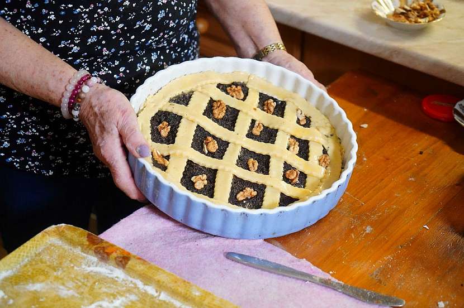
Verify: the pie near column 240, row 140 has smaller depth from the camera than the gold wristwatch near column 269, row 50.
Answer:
Yes
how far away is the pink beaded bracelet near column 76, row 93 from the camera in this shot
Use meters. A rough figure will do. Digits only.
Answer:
0.97
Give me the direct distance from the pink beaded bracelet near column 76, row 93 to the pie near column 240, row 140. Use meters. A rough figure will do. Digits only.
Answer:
0.22
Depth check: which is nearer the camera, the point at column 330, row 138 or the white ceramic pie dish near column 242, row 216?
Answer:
white ceramic pie dish near column 242, row 216
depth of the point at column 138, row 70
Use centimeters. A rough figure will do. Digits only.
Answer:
108
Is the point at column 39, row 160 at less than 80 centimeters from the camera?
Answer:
No
